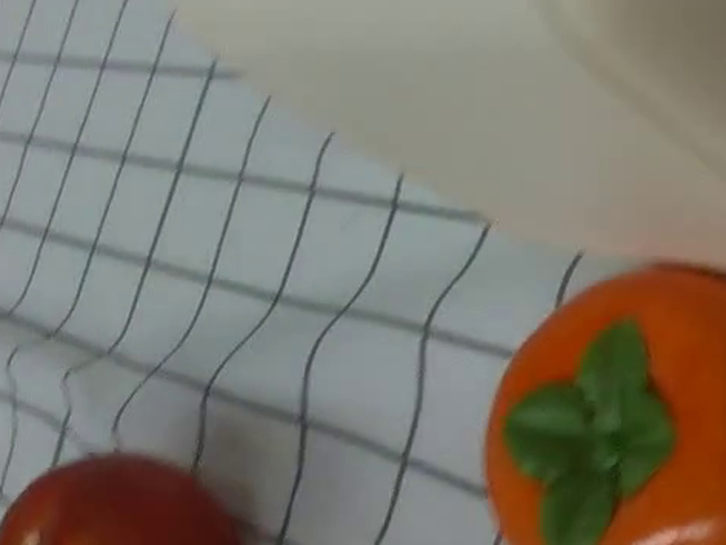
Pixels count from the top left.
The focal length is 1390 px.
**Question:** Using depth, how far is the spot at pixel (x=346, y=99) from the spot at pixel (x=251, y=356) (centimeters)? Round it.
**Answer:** About 24 cm.

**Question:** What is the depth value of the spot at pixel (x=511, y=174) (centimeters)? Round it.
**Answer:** The spot at pixel (x=511, y=174) sits about 30 cm away.

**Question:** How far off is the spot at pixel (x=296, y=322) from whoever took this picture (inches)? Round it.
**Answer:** I'd estimate 20 in.

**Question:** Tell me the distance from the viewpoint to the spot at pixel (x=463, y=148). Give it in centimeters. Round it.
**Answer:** 29 cm from the camera.

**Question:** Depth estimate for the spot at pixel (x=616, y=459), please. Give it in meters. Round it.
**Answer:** I'd estimate 0.30 m.

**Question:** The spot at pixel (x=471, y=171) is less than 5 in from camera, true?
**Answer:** no

